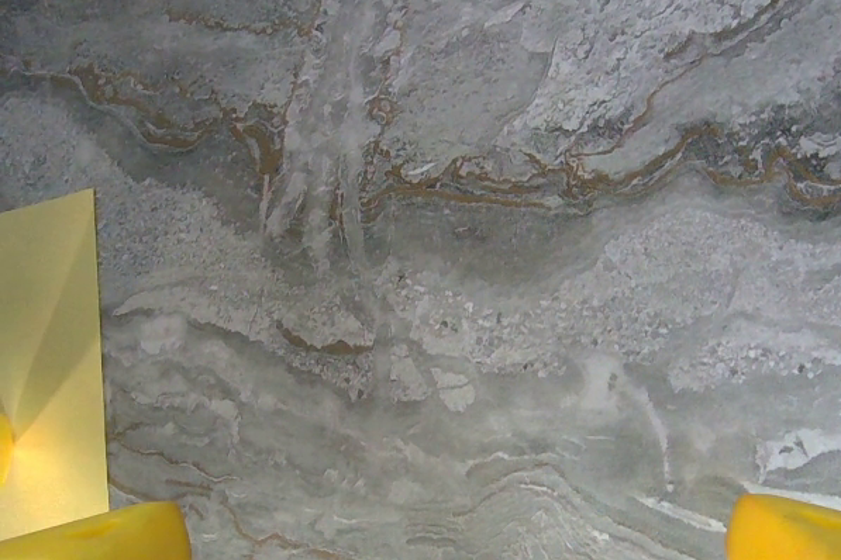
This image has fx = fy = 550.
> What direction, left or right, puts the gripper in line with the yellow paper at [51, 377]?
Left
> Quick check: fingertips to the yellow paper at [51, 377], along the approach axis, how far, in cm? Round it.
Roughly 13 centimetres
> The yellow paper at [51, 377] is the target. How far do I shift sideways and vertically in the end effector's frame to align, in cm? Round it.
Left by 17 centimetres; down by 5 centimetres
